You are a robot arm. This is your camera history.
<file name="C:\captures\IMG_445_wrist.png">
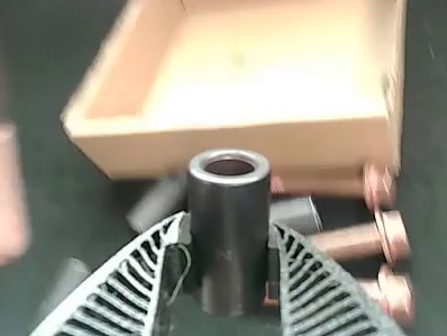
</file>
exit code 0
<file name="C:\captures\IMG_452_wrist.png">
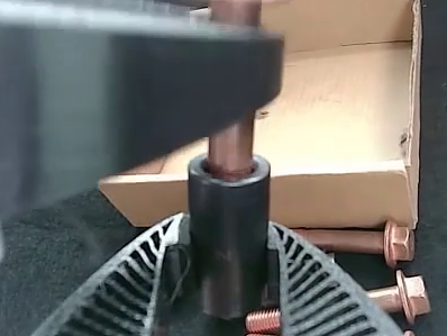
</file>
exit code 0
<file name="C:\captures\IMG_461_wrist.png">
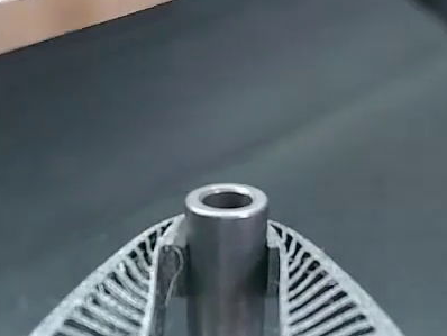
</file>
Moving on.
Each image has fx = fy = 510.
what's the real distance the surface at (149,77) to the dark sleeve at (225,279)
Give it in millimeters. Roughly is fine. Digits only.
361

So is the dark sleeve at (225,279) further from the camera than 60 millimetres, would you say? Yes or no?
yes

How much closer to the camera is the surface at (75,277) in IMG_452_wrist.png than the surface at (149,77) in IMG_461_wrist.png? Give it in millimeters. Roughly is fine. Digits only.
154

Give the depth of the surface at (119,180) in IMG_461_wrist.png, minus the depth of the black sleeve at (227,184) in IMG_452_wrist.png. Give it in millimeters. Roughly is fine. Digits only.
292

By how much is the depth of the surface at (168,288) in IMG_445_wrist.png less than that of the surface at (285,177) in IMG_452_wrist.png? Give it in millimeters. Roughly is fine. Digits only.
122

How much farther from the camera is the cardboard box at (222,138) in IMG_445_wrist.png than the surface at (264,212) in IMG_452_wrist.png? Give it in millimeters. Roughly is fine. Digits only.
120

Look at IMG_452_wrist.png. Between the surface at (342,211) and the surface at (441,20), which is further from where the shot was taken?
surface at (441,20)

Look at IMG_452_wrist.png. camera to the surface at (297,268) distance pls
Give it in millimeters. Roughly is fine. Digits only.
111

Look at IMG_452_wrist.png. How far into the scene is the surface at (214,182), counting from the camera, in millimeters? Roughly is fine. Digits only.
108

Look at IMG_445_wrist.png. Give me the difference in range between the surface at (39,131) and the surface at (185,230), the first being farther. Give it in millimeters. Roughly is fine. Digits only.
234

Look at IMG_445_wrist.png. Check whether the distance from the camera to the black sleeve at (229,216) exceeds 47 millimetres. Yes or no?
yes

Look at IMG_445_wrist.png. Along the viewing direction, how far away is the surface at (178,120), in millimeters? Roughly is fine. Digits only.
238

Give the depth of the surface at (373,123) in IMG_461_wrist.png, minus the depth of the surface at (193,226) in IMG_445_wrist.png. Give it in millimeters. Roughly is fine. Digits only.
331

